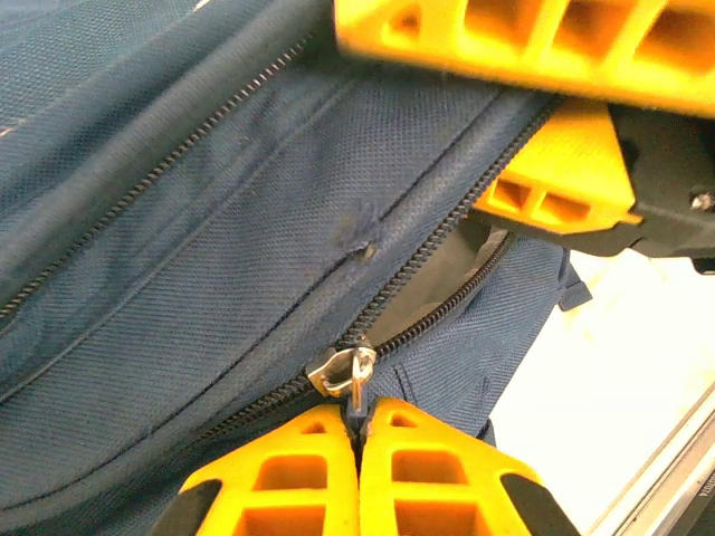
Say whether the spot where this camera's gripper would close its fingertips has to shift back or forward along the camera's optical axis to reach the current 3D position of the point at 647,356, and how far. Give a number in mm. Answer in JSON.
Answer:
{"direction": "forward", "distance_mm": 255}

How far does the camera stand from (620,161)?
0.077m

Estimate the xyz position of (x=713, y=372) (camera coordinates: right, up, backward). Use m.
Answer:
(0.308, -0.089, -0.372)

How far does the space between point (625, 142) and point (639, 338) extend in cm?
34.0

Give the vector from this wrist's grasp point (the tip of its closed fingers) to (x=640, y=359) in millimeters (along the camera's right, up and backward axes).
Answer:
(226, -38, -251)

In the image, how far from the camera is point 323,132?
0.085 metres

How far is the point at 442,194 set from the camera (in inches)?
3.01

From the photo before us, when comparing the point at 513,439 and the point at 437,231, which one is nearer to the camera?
the point at 437,231

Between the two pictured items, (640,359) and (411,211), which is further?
(640,359)

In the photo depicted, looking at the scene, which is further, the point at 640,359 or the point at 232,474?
the point at 640,359

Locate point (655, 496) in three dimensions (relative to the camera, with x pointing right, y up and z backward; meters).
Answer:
(0.205, -0.155, -0.294)

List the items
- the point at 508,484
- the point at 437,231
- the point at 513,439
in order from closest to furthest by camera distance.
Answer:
the point at 508,484
the point at 437,231
the point at 513,439

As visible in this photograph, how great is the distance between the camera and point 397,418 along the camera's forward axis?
8.3 centimetres

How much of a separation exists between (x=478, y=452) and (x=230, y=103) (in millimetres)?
78

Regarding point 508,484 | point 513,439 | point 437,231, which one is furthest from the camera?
point 513,439

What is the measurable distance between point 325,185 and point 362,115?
1.5cm

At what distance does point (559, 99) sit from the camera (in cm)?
7.7

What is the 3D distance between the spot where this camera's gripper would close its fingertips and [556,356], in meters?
0.263

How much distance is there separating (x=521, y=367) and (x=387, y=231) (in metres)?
0.255

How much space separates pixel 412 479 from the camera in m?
0.073

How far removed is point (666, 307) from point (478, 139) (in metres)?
0.401

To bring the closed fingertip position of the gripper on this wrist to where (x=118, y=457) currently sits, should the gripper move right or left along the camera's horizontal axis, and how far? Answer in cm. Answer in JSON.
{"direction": "left", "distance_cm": 5.0}

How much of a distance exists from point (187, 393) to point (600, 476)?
0.993 ft

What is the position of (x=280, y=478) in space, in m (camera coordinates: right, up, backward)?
(-0.012, -0.035, -0.072)

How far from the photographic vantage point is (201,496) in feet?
0.195

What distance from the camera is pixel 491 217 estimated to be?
9.4 cm

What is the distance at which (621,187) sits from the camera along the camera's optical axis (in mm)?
75
